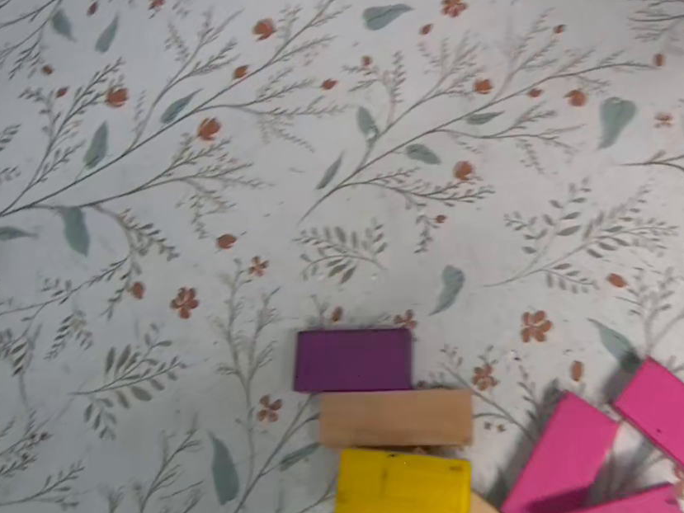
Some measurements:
depth of the spot at (332, 148)
Tell me briefly.
Answer:
Around 0.34 m.
What distance is the spot at (40, 398) from the camera at? Tell me briefly.
Answer:
Looks like 0.35 m.
The spot at (103, 153) vs the spot at (449, 152), which is nearer the lens? Tell me briefly.
Answer:
It's the spot at (449, 152).
